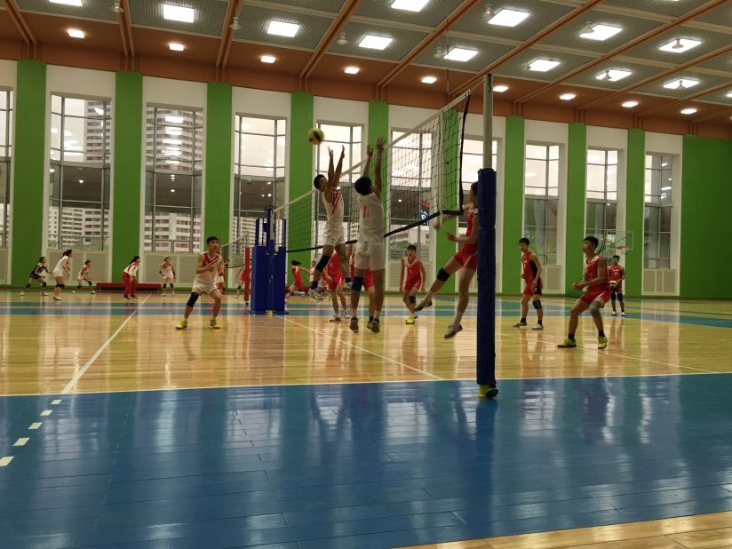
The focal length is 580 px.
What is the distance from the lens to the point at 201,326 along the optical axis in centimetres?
1032

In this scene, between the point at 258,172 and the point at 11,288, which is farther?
the point at 258,172

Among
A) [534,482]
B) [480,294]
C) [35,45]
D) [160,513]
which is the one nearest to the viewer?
[160,513]

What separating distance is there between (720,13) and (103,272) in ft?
75.8

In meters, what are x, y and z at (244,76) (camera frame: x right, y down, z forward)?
(-4.93, -8.03, 23.64)

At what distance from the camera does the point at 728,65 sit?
21781 mm

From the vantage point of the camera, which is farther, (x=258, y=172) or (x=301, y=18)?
(x=258, y=172)

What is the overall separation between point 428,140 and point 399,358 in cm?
2028

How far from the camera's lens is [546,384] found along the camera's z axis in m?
5.46

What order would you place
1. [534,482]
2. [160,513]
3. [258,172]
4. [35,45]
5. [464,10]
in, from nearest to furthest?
[160,513], [534,482], [464,10], [35,45], [258,172]

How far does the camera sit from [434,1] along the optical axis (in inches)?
680

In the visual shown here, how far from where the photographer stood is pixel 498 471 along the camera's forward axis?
2.96m

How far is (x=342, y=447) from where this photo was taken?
3293 mm

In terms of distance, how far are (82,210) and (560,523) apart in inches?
948

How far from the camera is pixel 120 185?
73.5 ft

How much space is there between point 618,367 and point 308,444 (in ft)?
14.9

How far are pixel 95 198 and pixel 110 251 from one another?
242 centimetres

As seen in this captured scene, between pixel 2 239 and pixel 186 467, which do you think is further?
pixel 2 239

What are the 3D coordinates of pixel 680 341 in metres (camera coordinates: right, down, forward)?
(5.06, 1.08, 9.38)

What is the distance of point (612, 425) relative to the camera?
393 cm

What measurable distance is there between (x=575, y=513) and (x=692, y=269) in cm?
3169

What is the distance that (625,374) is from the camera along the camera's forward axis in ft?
19.9

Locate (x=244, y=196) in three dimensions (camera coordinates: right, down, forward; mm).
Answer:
(-5213, -3342, 25016)
